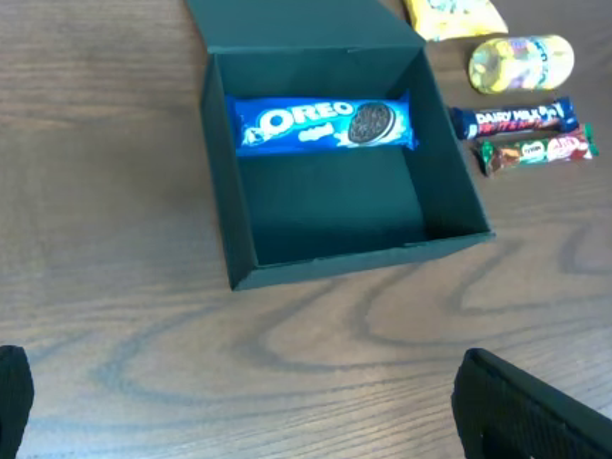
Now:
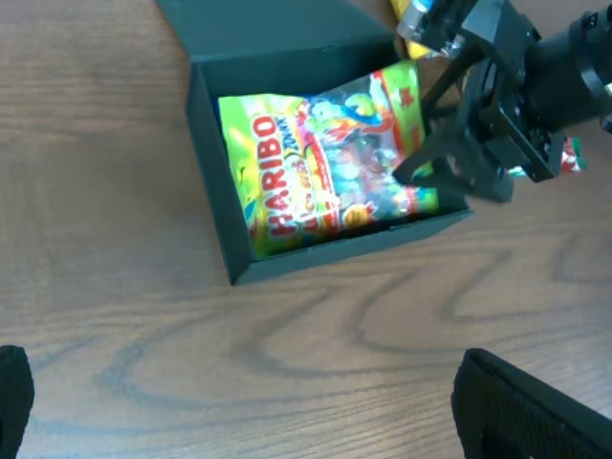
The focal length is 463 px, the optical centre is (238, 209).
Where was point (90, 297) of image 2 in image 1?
[85, 290]
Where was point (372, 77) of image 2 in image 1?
moved
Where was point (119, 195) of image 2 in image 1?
[115, 184]
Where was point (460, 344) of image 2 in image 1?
[469, 337]
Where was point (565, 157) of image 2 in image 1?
[577, 144]
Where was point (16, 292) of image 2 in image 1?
[8, 284]
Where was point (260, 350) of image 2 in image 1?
[261, 343]
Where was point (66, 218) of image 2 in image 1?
[59, 207]
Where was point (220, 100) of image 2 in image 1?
moved
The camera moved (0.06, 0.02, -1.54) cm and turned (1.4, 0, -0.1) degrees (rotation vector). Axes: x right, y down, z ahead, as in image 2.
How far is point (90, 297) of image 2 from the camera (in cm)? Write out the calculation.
Match in image 1: (85, 290)
Lens distortion: small
Without the rotation = (85, 290) rotated by (-1.4, 0, 0.1) degrees = (84, 301)
Shift in x = 84 - 90 = -6 px, too small to triangulate
Depth ~ 38.1 cm
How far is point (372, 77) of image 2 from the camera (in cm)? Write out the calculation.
Match in image 1: it moved, so can't triangulate
Depth ~ 39.9 cm
